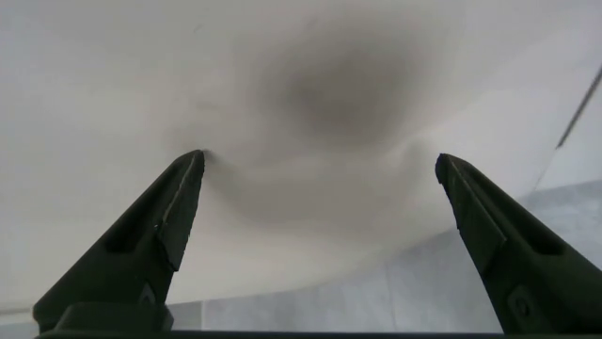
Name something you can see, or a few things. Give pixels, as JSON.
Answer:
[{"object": "panel", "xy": [310, 94]}]

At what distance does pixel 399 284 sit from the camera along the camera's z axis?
0.668 meters

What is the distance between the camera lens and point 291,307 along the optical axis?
0.788 m

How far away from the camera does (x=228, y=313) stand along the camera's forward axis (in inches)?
34.91

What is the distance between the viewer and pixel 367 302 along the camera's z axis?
0.693 metres

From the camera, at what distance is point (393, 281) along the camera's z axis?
2.219 feet

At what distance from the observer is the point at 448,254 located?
63.3 cm

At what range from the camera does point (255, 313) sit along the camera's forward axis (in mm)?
840

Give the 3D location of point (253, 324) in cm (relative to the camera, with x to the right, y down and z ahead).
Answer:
(-12.7, 42.1, 83.0)

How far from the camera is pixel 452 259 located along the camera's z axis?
0.627 meters
